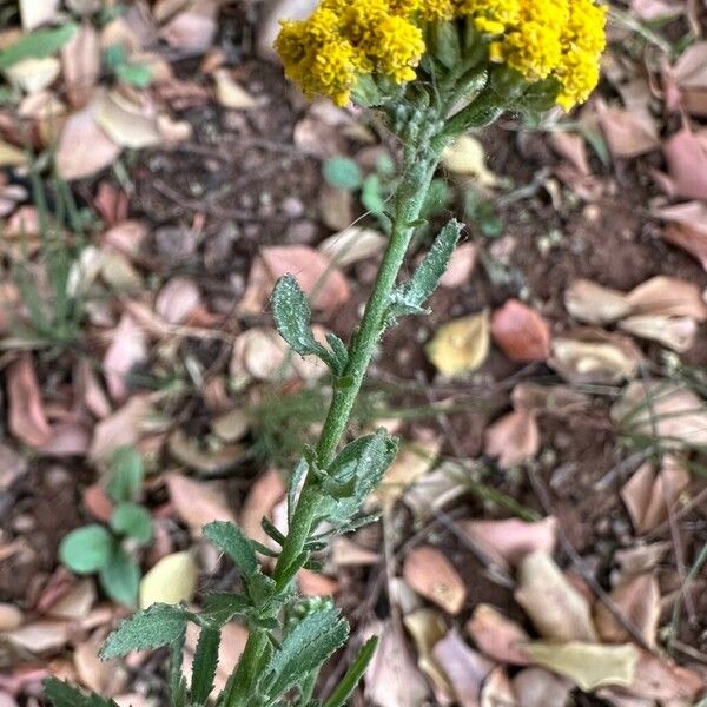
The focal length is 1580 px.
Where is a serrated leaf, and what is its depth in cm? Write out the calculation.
Pixel: (427, 272)
Edges: (395, 315), (458, 222)
Size in pixels = √((458 - 395)² + (315 - 222)²) = 112 px
Physical size ≈ 2.3 cm
Distance = focal length × physical size / size in pixels = 1580 × 2.3 / 112 = 32.4 cm
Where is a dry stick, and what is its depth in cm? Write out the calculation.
Pixel: (667, 496)
Edges: (641, 367), (693, 619)
Size in pixels = √((693 - 641)² + (619 - 367)²) = 257 px
Physical size ≈ 7.9 cm
Distance = focal length × physical size / size in pixels = 1580 × 7.9 / 257 = 48.6 cm
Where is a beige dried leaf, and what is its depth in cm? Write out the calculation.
Pixel: (587, 662)
Edges: (523, 649), (635, 669)
Size in pixels = √((635 - 523)² + (669 - 649)²) = 114 px
Physical size ≈ 3.3 cm
Distance = focal length × physical size / size in pixels = 1580 × 3.3 / 114 = 45.7 cm
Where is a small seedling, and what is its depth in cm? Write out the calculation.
Pixel: (114, 535)
Edges: (104, 590), (132, 449)
Size in pixels = √((132 - 104)² + (590 - 449)²) = 144 px
Physical size ≈ 4.4 cm
Distance = focal length × physical size / size in pixels = 1580 × 4.4 / 144 = 48.3 cm
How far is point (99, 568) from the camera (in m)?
0.471
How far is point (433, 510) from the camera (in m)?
0.493
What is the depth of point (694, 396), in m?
0.511
